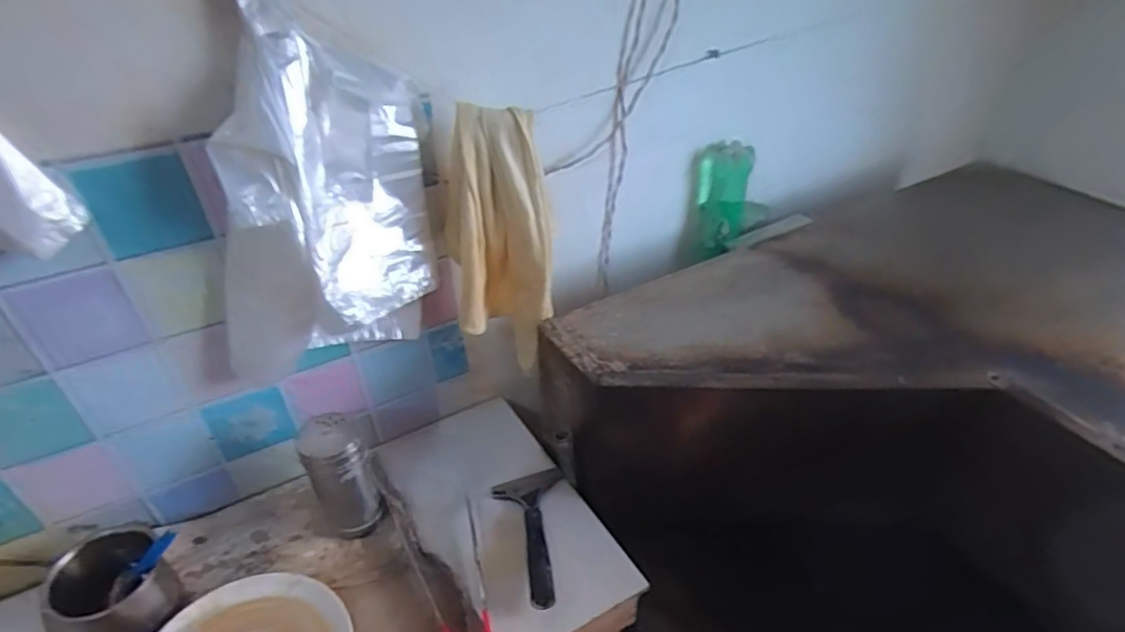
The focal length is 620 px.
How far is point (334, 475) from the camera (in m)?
0.747
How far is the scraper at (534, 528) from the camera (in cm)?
80.0
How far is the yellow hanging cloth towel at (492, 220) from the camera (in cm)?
75.6
